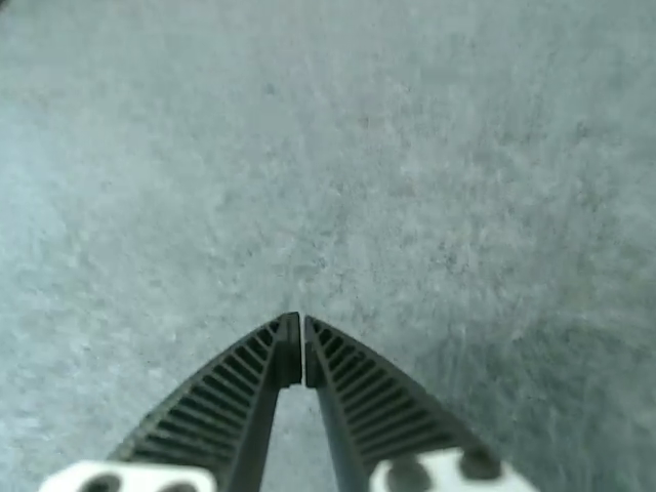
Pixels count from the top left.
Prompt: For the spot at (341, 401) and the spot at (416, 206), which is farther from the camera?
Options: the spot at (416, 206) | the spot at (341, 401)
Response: the spot at (416, 206)

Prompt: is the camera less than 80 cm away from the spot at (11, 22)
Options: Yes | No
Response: Yes

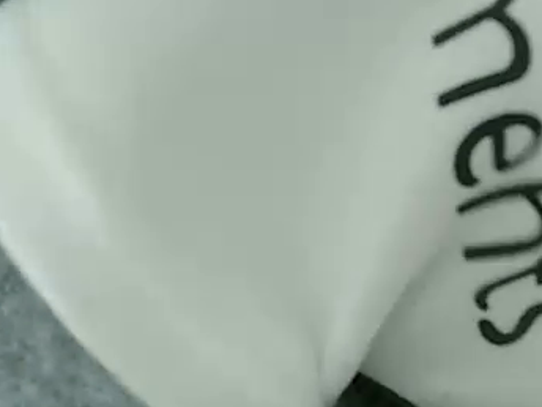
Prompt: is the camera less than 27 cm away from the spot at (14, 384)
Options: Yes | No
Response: Yes

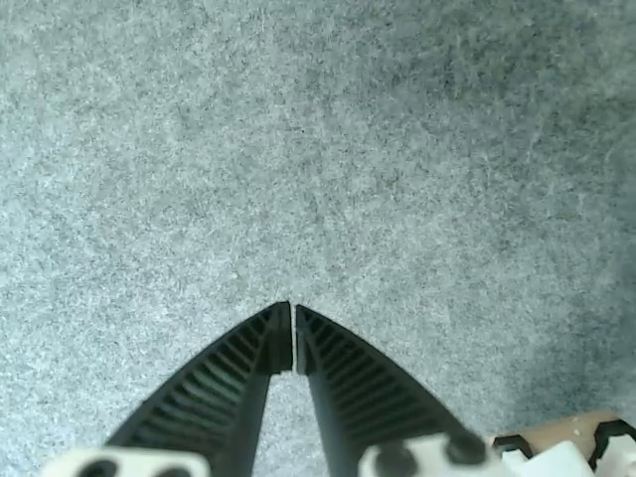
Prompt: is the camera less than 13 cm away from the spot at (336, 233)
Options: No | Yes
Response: No

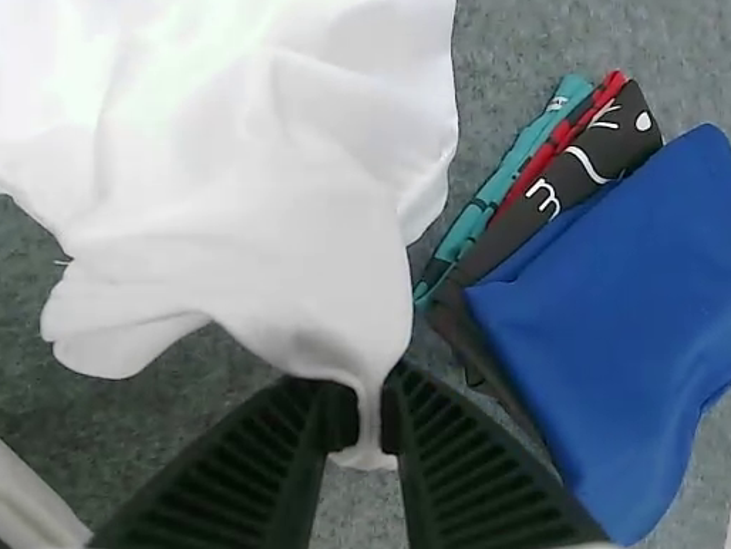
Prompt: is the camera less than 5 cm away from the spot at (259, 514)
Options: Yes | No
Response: No

